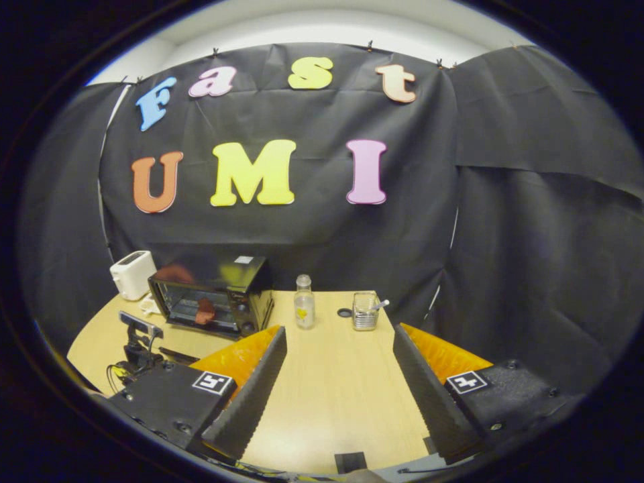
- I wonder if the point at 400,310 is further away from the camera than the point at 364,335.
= yes
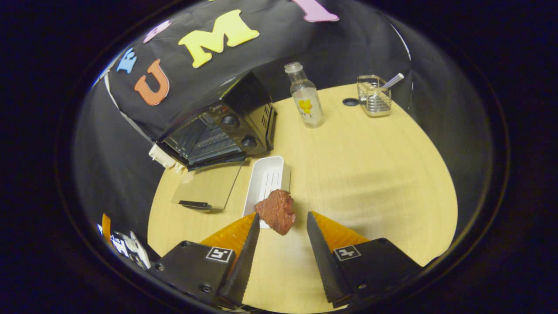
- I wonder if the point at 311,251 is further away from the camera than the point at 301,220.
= no
